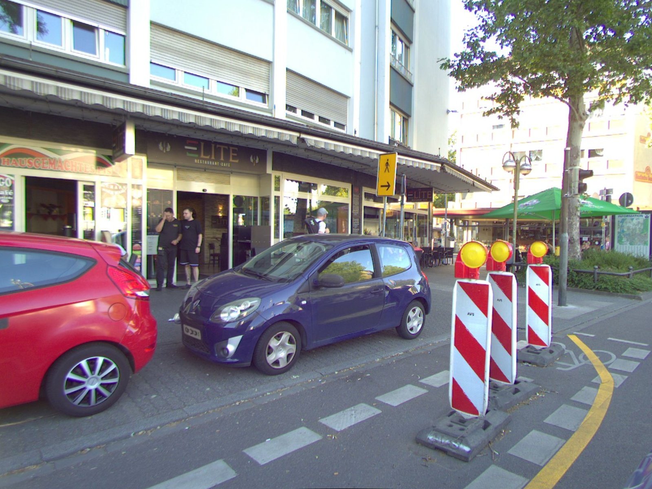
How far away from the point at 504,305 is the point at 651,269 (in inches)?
280

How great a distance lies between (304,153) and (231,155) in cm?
227

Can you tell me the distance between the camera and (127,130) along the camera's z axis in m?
7.55

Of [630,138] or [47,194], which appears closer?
[47,194]

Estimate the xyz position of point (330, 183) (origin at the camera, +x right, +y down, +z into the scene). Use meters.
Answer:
(0.16, -1.88, 12.86)

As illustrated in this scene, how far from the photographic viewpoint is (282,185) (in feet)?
36.9

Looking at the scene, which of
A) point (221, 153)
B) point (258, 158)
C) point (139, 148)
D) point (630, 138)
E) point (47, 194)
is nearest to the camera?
point (139, 148)

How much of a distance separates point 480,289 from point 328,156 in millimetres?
5626

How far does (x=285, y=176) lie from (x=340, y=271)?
17.2ft

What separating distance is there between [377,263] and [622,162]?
31.2m

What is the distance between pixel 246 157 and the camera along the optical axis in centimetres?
1052

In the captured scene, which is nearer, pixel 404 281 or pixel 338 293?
pixel 338 293

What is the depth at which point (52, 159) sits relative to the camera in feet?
26.4

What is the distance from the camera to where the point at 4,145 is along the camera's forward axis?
7.59m

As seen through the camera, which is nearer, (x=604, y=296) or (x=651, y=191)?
(x=604, y=296)

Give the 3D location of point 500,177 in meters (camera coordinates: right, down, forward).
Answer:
(14.40, -5.30, 32.63)

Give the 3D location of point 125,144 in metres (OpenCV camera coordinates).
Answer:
(-3.58, -1.73, 7.43)

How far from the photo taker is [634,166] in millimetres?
27604

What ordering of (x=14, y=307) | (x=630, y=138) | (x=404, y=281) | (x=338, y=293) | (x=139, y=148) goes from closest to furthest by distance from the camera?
(x=14, y=307)
(x=338, y=293)
(x=404, y=281)
(x=139, y=148)
(x=630, y=138)

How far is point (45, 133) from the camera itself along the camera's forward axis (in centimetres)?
794

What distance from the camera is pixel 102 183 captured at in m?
8.58

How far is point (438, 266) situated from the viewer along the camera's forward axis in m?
17.4

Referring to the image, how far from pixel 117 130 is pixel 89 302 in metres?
5.76
